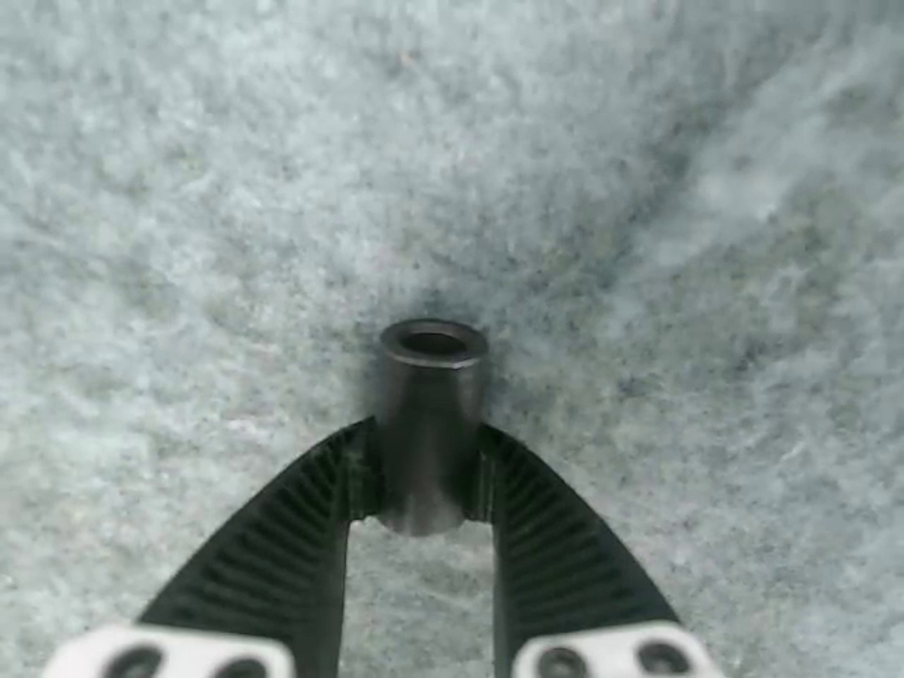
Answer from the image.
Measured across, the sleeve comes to 1.7 cm.
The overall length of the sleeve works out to 3.9 cm.
